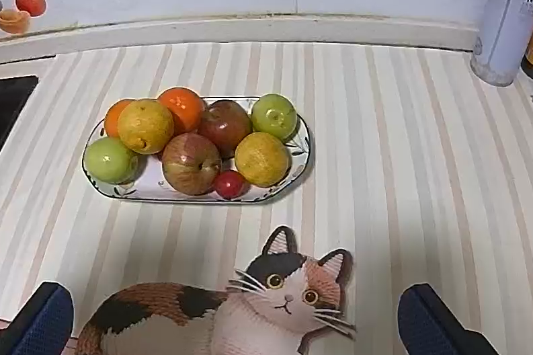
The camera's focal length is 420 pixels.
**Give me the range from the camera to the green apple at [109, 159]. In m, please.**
I'd say 0.454 meters.

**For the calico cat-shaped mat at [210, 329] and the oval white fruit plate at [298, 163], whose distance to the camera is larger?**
The more distant is the oval white fruit plate.

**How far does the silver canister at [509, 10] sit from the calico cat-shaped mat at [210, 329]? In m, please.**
Straight line: 0.543 meters.

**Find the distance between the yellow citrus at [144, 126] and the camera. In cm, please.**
Depth: 43.1 centimeters.

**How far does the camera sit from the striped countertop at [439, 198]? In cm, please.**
Around 43.9 centimeters.

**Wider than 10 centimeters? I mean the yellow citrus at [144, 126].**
no

